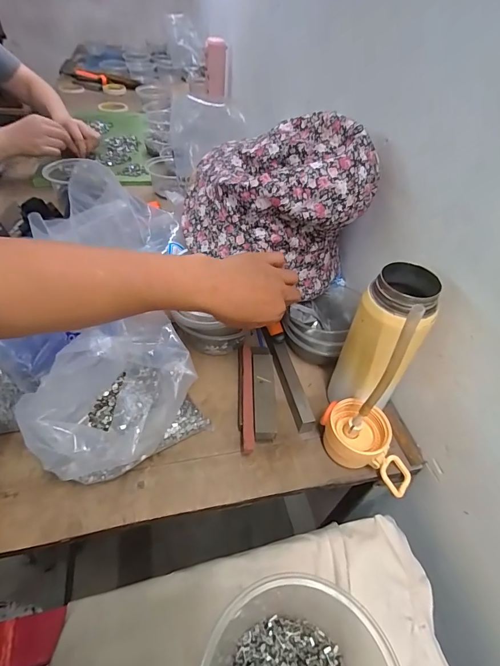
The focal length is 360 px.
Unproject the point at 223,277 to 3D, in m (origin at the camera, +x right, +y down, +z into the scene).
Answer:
(-0.024, -0.050, 0.323)

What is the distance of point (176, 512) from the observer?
350 millimetres

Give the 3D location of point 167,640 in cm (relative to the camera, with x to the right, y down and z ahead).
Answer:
(-7.0, 26.0, 30.1)

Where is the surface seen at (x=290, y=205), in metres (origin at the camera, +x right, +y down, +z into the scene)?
(0.042, -0.132, 0.367)

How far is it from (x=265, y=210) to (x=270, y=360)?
7.28 inches

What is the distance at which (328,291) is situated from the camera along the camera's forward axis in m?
0.53

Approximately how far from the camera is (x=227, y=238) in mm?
417

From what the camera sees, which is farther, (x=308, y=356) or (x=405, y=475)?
(x=308, y=356)

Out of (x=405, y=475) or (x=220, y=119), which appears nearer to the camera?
(x=405, y=475)

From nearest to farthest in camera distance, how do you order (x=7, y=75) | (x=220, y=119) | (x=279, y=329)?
1. (x=279, y=329)
2. (x=220, y=119)
3. (x=7, y=75)

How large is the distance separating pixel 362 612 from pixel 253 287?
280mm

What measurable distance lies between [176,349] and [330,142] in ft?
0.97

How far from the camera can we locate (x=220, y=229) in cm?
42.3

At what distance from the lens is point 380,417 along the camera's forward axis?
0.39m

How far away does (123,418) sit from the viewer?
0.39 m

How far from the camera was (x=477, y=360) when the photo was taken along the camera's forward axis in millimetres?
345

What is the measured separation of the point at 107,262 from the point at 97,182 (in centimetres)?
22.7

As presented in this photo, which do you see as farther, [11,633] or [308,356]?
[308,356]

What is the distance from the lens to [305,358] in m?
0.49

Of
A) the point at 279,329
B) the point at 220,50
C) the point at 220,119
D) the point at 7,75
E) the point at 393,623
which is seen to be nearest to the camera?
the point at 393,623

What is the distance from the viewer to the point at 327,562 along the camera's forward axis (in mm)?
351

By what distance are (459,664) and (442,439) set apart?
0.20m

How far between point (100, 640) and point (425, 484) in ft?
1.15
